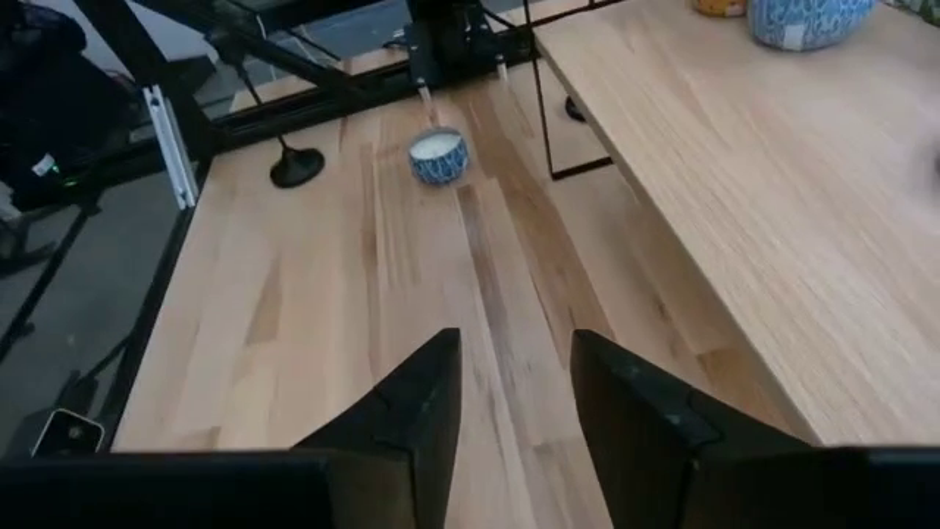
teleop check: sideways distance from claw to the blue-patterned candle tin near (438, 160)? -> 2.1 in left
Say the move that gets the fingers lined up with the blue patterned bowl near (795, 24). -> 6.5 in right / 3.5 in up
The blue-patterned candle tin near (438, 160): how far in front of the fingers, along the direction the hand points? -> 15.5 in
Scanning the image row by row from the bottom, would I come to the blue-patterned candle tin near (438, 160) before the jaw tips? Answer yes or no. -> no
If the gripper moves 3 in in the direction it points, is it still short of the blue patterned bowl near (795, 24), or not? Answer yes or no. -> yes
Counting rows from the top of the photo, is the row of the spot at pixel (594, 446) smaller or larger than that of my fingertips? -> larger
